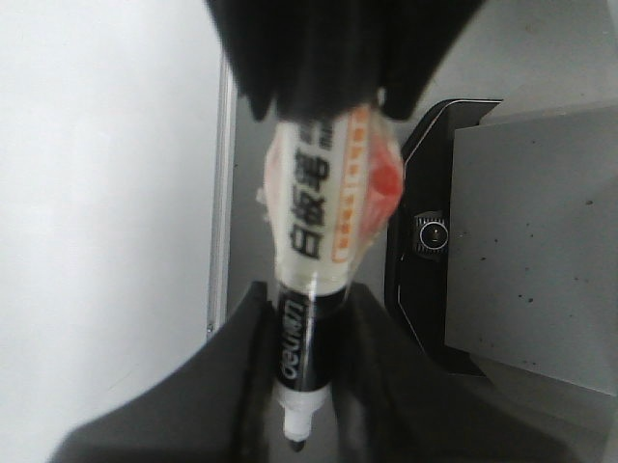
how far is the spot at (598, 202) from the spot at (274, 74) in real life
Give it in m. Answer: 0.525 meters
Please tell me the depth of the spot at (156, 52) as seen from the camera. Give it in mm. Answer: 317 millimeters
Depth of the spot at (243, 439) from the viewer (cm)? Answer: 6.3 centimeters
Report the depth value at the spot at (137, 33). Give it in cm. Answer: 30.4 centimeters
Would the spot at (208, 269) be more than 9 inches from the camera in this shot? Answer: yes
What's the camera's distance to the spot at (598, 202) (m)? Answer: 0.502 meters
